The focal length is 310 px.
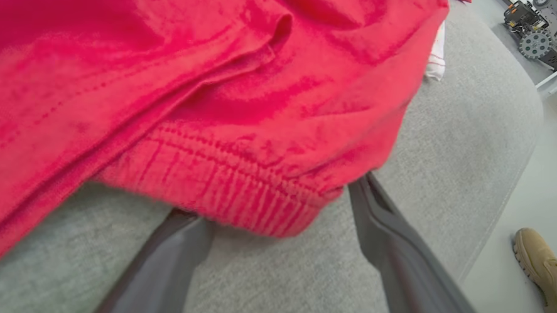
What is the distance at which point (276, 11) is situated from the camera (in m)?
0.12

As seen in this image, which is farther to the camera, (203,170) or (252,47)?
(252,47)

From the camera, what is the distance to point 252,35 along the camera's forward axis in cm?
11.5

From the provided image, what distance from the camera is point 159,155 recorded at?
0.08m

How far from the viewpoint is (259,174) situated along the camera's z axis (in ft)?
0.27

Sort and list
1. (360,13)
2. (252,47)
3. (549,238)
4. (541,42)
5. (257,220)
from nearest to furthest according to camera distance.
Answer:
(257,220) < (252,47) < (360,13) < (549,238) < (541,42)

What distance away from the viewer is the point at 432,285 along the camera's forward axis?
0.06m

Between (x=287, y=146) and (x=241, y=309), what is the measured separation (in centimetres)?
5.0

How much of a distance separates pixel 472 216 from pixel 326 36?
146 mm

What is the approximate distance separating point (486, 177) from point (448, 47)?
0.431ft

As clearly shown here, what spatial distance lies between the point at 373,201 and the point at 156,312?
0.06 metres

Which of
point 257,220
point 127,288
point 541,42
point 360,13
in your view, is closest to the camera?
point 127,288

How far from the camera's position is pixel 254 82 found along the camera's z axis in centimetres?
11.4

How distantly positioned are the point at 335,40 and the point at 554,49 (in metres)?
2.87

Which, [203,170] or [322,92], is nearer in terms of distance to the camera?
[203,170]

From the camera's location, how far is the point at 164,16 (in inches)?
3.79

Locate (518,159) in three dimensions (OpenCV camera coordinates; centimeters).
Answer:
(22.7, 0.3, 28.5)

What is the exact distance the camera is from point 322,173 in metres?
0.09

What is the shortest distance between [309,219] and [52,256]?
66 mm

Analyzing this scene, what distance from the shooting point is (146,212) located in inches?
3.36

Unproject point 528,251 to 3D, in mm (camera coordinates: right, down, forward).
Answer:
(635, 241, 760)

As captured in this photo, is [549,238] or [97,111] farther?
[549,238]

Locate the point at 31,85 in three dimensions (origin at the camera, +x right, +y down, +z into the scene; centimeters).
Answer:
(-6.0, -1.7, 7.1)
